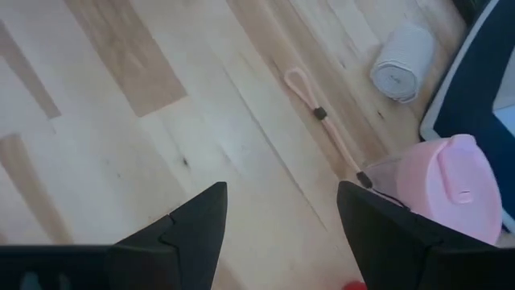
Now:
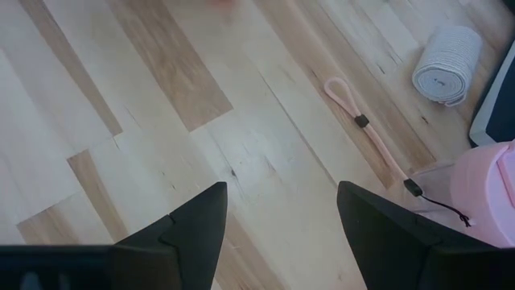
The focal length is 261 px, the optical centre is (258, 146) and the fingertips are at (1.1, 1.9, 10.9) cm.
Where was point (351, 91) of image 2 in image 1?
[311, 83]
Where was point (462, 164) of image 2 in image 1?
[407, 158]
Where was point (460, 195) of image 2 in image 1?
[404, 188]
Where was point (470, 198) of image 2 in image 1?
[412, 190]
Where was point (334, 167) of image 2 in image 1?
[291, 159]
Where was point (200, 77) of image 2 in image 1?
[153, 60]
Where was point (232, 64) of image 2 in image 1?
[189, 48]
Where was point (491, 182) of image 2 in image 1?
[431, 175]
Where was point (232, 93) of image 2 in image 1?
[187, 79]
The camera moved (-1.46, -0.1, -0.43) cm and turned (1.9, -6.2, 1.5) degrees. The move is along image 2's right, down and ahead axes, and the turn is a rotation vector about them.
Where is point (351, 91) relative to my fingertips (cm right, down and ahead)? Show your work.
Match in image 1: (311, 83)
Lens distortion: small
Without the rotation = (311, 83) rotated by (-1.9, 6.2, -1.5) degrees = (339, 89)
Parallax in x = 339 - 351 = -12 px
Pixels from centre = 339 - 258 = 81 px
Depth = (focal length * move right - pixels from centre * move ahead) / parallax = (261 * (-1.46) - 81 * (-0.43)) / (-12) = (-381.06 - (-34.83)) / (-12) = -346.23 / (-12) = 28.9 cm
Right of the camera = (x - centre x) * depth / focal length = (351 - 258) * 28.9 / 261 = 10.3 cm
Down from the camera = (y - centre y) * depth / focal length = (91 - 146) * 28.9 / 261 = -6.1 cm
From the fingertips = (right, down, depth) - fingertips = (10.3, -6.1, 28.9) - (1.1, 1.9, 10.9) = (9.2, -8.0, 18.0) cm
If I closed now, would that point be between the fingertips? no
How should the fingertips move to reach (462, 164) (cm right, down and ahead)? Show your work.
Match in image 1: (407, 158)
Lens distortion: small, but there's too little parallax to triangulate reliably
Depth ≈ 20.6 cm
Right of the camera ≈ 16.3 cm
Down from the camera ≈ 1.4 cm
From the fingertips = (right, down, depth) - fingertips = (16.3, 1.4, 20.6) - (1.1, 1.9, 10.9) = (15.2, -0.5, 9.7) cm
If I closed now, would that point be between the fingertips? no
